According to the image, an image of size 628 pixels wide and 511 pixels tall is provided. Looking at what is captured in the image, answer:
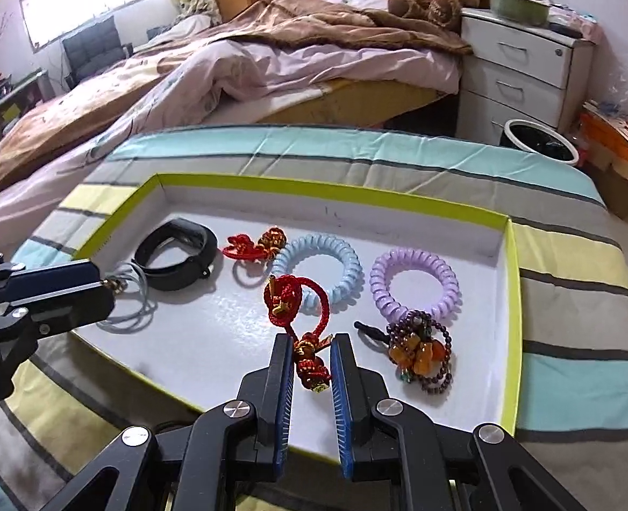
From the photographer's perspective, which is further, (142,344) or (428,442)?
(142,344)

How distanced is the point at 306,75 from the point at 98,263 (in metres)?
0.736

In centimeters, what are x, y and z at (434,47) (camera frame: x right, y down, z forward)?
(38.8, -66.6, 85.8)

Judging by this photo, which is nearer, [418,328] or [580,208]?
[418,328]

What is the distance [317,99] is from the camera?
2.562 feet

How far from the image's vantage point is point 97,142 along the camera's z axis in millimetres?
533

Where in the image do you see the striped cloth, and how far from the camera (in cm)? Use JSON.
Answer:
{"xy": [580, 278], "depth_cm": 17.1}

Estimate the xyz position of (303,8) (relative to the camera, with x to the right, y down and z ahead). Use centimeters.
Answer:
(-4.9, -130.5, 139.8)

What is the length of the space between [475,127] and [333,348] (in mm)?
1215

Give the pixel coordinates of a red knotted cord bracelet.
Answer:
[309,364]

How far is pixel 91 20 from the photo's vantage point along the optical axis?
167.0 cm

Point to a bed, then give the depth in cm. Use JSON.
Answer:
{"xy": [258, 78], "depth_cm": 72.0}

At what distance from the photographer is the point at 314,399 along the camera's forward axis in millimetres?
150

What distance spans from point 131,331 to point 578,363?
0.273 m

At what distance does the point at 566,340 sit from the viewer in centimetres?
14.7

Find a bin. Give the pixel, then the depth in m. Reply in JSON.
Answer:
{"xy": [543, 143], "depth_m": 0.804}

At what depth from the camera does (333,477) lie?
124 mm

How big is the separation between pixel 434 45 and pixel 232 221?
38.95 inches

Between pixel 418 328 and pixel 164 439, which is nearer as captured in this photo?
pixel 164 439

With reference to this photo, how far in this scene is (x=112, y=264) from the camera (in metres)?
0.231

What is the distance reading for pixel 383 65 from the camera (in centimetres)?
80.1
